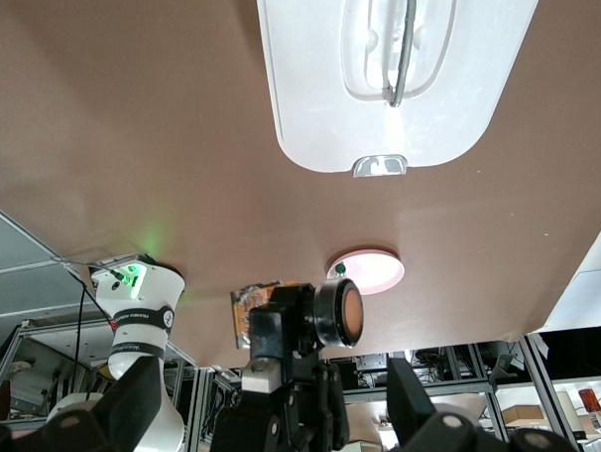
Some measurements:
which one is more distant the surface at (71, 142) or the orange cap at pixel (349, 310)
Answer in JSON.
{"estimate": "surface at (71, 142)"}
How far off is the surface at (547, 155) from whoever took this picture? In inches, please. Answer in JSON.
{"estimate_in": 25.7}
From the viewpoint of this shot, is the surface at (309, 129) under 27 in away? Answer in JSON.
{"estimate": true}
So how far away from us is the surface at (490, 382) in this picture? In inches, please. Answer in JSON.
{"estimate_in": 72.5}
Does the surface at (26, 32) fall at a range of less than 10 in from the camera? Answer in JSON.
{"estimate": false}
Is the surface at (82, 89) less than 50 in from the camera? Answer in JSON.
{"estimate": true}
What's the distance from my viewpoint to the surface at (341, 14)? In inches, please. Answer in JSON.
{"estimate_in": 12.8}
